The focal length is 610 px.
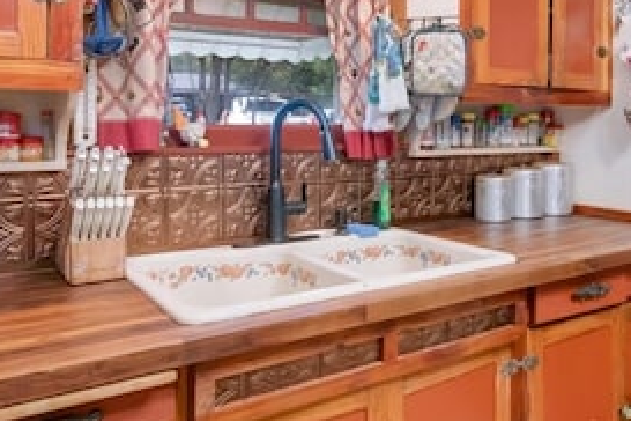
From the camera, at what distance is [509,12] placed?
76.3 inches

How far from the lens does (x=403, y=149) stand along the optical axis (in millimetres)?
2174

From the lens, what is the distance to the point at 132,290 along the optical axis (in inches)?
55.5

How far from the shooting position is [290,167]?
1.98 metres

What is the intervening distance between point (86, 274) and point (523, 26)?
60.0 inches

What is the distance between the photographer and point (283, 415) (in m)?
1.31

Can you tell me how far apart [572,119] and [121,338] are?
2003 mm

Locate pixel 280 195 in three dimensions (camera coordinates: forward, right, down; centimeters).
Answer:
(185, -9, -5)

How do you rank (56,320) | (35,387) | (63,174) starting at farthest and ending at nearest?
(63,174)
(56,320)
(35,387)

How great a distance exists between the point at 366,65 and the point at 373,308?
0.99m

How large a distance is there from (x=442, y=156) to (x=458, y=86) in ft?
1.40

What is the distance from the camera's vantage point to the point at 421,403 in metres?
1.49

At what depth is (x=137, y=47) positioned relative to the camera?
1654 mm

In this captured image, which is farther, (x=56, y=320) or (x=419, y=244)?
(x=419, y=244)

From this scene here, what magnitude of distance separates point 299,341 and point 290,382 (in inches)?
3.3

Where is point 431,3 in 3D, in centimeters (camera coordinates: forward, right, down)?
(195, 39, -69)

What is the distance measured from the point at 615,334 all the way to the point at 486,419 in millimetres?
562

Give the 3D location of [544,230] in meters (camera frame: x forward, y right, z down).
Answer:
(2.09, 0.81, 0.06)

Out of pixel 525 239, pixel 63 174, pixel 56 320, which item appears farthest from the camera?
pixel 525 239

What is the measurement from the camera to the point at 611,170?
2272 mm

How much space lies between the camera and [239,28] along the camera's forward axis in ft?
6.52

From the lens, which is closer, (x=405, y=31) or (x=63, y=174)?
(x=63, y=174)

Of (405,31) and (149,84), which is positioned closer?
(149,84)
